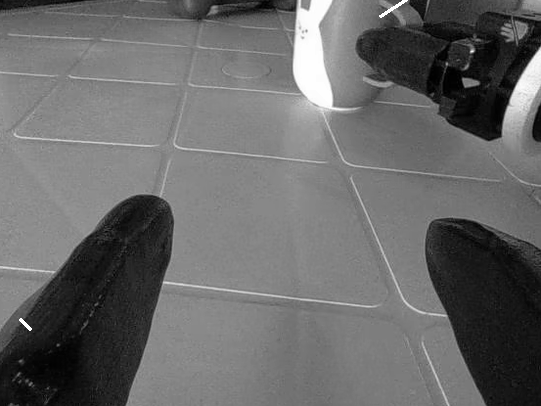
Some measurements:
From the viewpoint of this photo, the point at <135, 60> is 37.7 centimetres away.
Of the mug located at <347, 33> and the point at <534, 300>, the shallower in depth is the point at <534, 300>.
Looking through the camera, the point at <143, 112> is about 28.6 centimetres away.
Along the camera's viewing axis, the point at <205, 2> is 49.1 centimetres out.
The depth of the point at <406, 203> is 21.4 centimetres.
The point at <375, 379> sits 13.2 centimetres from the camera.
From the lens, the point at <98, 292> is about 6.4 centimetres away.
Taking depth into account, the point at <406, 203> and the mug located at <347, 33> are 12.6 centimetres apart.
